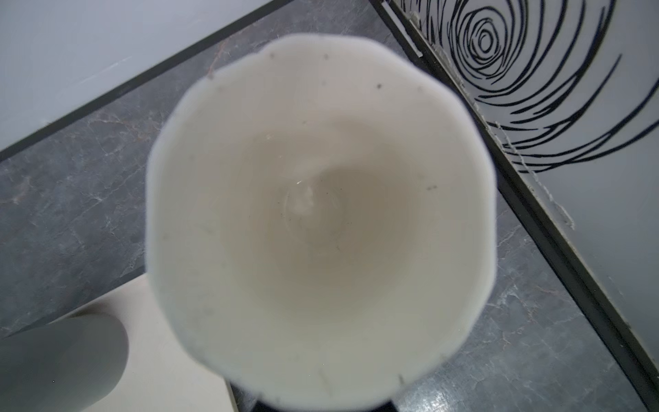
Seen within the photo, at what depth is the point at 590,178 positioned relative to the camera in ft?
0.701

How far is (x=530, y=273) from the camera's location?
0.218 meters

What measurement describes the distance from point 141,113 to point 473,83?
0.428 metres

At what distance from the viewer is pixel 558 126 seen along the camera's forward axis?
221mm

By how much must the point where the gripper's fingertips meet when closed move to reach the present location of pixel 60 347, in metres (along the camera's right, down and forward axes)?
(-0.225, 0.063, 0.101)

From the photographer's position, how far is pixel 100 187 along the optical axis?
28.5cm

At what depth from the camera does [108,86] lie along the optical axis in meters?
0.328

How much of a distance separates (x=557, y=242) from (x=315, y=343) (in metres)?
0.330

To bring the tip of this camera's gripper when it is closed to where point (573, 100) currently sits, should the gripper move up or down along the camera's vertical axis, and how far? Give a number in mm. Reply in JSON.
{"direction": "up", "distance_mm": 136}

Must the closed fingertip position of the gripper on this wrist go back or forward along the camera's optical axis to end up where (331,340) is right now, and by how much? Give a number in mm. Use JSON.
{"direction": "back", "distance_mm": 22}

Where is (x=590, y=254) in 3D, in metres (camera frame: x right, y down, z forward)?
(0.285, 0.049, 0.244)

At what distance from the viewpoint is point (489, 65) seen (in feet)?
0.846

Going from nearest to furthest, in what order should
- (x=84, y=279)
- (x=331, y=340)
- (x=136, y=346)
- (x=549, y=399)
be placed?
(x=331, y=340), (x=549, y=399), (x=136, y=346), (x=84, y=279)

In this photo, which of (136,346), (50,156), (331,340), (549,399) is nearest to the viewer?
(331,340)

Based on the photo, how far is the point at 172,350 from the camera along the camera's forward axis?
0.777 feet

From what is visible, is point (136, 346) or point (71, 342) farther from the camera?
point (136, 346)

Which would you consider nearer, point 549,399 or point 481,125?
point 549,399

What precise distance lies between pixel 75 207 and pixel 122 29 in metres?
0.215

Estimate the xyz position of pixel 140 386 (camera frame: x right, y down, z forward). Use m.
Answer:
(-0.186, 0.172, 0.234)

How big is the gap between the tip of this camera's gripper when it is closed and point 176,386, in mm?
232

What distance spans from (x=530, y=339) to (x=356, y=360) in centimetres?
24.1

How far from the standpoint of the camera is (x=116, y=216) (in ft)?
0.903

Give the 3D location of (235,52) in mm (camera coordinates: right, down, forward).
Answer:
(-115, -189, 304)

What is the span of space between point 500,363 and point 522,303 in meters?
0.055

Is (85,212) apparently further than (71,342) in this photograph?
Yes

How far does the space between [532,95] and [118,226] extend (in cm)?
47.1

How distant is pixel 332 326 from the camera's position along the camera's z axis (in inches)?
3.06
